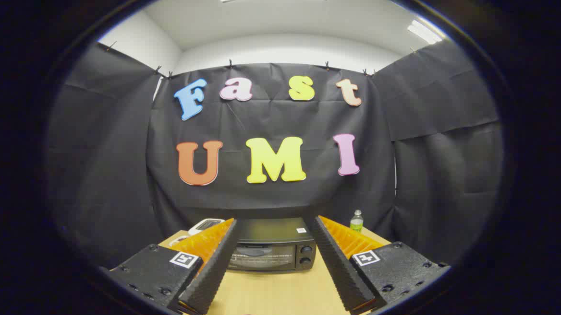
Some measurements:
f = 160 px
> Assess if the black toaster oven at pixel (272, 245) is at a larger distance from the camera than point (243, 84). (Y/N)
N
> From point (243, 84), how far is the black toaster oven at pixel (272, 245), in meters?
1.187 meters
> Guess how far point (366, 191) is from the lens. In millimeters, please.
915 millimeters
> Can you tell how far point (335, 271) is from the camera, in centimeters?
7.0 centimeters
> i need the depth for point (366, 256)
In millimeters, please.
60 millimeters
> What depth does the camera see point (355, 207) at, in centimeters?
89.4 centimeters
